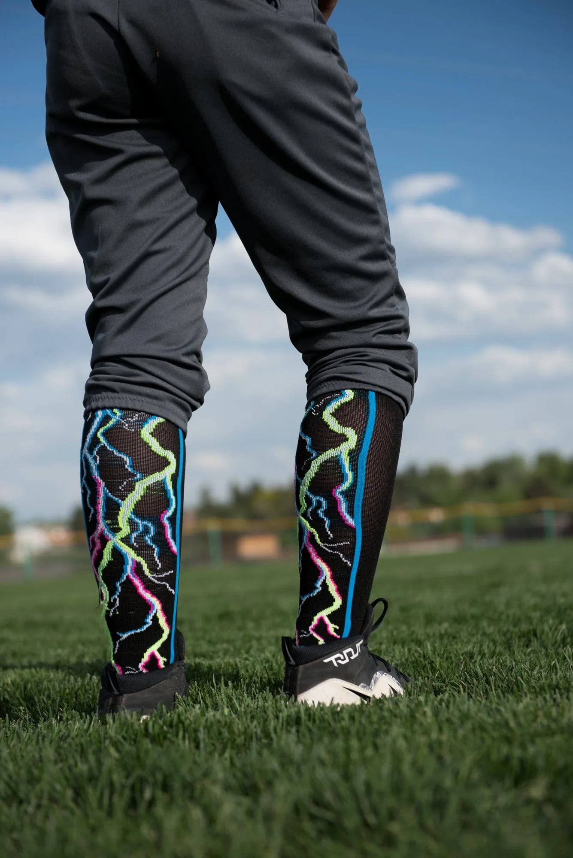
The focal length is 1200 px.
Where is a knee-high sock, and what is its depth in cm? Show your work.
Pixel: (135, 529)
Edges: (125, 411), (143, 671)
Apparent size = √((143 - 125)² + (671 - 411)²) = 261 px
Physical size ≈ 25.6 cm
Distance from the camera = focal length × physical size / apparent size = 1200 × 25.6 / 261 = 117.7 cm
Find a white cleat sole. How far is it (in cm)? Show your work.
Pixel: (351, 691)
Edges: (297, 698), (401, 686)
Apparent size = √((401 - 297)² + (698 - 686)²) = 105 px
Physical size ≈ 10.3 cm
Distance from the camera = focal length × physical size / apparent size = 1200 × 10.3 / 105 = 117.7 cm
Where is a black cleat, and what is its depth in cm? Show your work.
Pixel: (341, 669)
Edges: (286, 674), (407, 676)
Apparent size = √((407 - 286)² + (676 - 674)²) = 121 px
Physical size ≈ 12.0 cm
Distance from the camera = focal length × physical size / apparent size = 1200 × 12.0 / 121 = 119.0 cm
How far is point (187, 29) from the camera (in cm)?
117.0
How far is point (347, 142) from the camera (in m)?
1.196
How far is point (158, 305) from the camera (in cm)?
121.9
